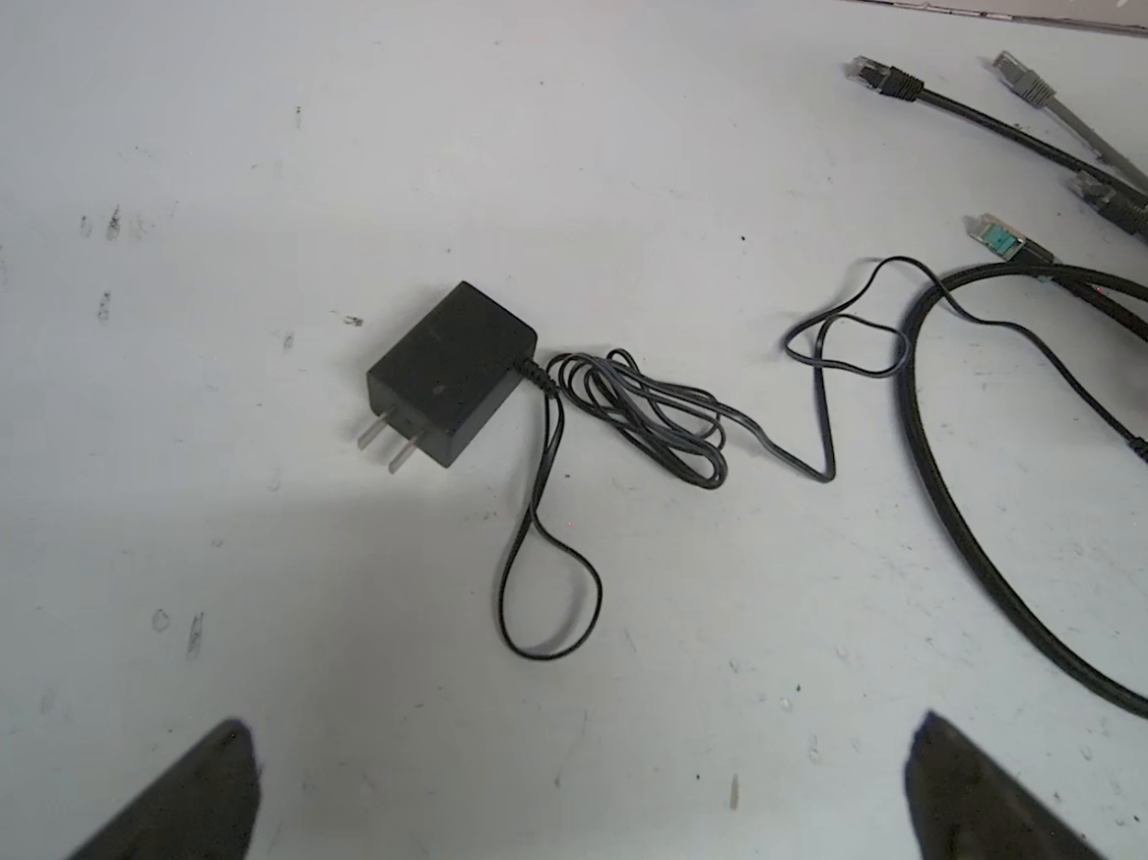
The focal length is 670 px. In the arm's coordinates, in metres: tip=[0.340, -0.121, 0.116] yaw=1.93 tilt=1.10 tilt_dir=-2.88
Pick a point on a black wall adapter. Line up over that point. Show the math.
Black wall adapter: pixel (454, 375)
Spot straight below the gripper: (497, 811)
Error right in the picture ≈ -0.024 m
Error up in the picture ≈ 0.110 m
Picture right, in the arm's axes = (cos(yaw), sin(yaw)) = (cos(1.93), sin(1.93)) = (-0.352, 0.936)
Picture up, in the arm's axes = (-sin(yaw), cos(yaw)) = (-0.936, -0.352)
Move = error right × picture right + error up × picture up = -0.024 × (-0.352, 0.936) + 0.110 × (-0.936, -0.352) = (-0.095, -0.061) m
Target = tip + move = (0.340, -0.121) + (-0.095, -0.061) = (0.245, -0.182) m
Length of the move = √((-0.095)² + (-0.061)²) = 0.113 m
Lined up before the move (within 0.02 m)? 0.113 ≥ 0.02, so no
